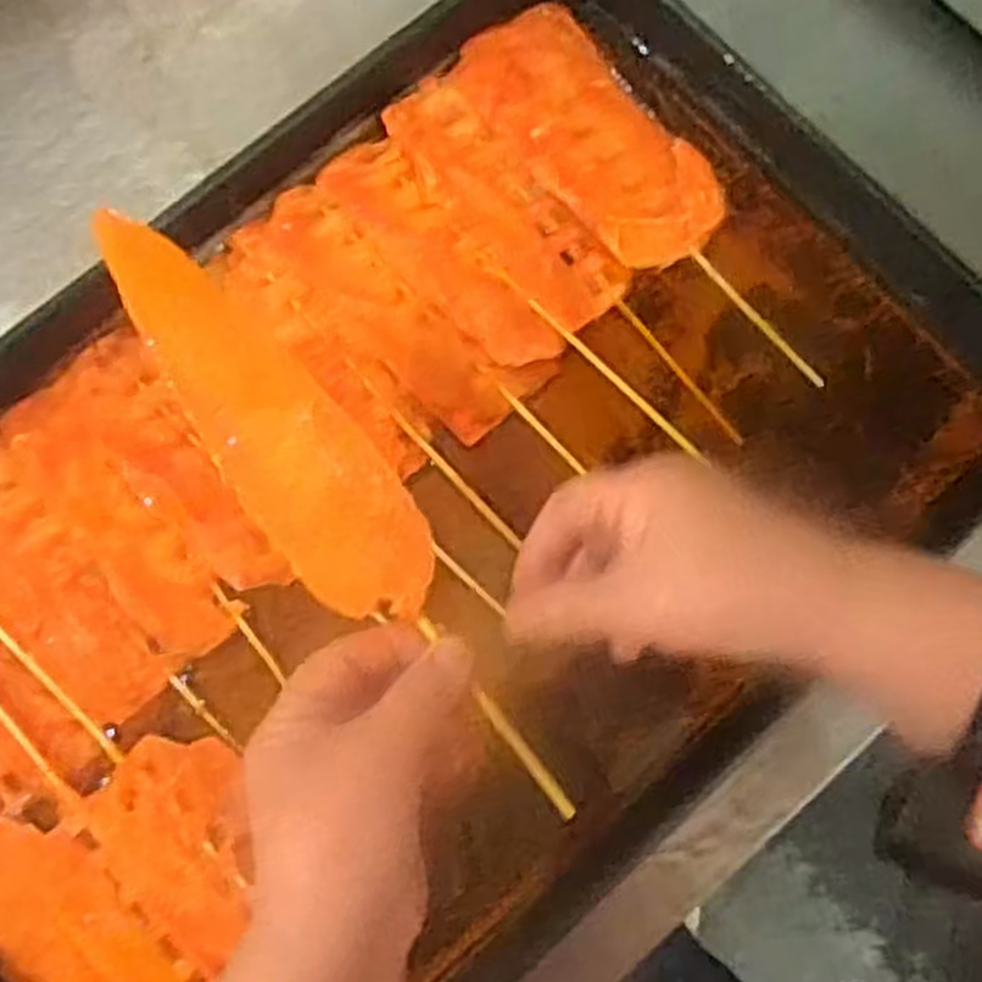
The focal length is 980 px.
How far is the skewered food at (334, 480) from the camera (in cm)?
37.3
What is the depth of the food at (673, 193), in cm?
54.9
